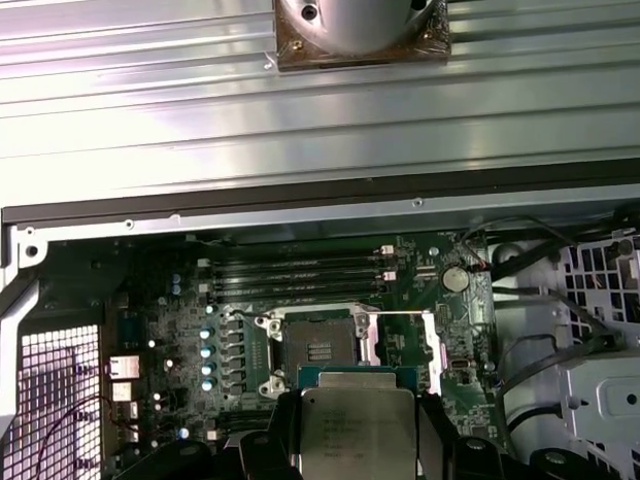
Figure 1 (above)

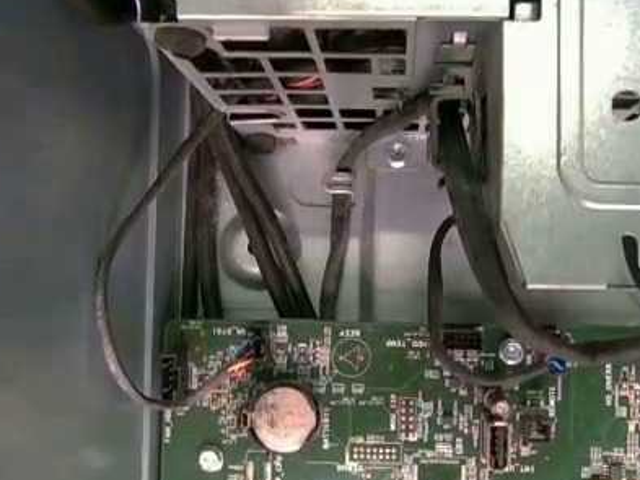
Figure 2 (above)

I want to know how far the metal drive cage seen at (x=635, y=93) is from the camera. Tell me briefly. Somewhere near 12.0 cm.
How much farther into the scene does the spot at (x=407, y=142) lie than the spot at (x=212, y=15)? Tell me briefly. Close to 8.3 cm.
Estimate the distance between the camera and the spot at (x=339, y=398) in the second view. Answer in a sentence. The spot at (x=339, y=398) in the second view sits about 20.1 cm away.
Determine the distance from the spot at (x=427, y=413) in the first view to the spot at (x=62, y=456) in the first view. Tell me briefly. Approximately 26.2 cm.
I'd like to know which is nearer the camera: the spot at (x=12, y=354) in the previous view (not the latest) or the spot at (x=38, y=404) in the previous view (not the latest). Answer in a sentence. It's the spot at (x=12, y=354) in the previous view (not the latest).
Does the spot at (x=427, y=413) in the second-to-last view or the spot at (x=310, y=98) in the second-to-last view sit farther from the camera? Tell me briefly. the spot at (x=310, y=98) in the second-to-last view
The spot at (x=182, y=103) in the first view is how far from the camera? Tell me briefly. About 38.3 cm from the camera.
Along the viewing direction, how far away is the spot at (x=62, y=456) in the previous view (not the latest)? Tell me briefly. Around 26.7 cm.
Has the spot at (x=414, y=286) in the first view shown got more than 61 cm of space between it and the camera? nope
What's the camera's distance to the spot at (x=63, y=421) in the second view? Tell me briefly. Estimated at 15.6 cm.
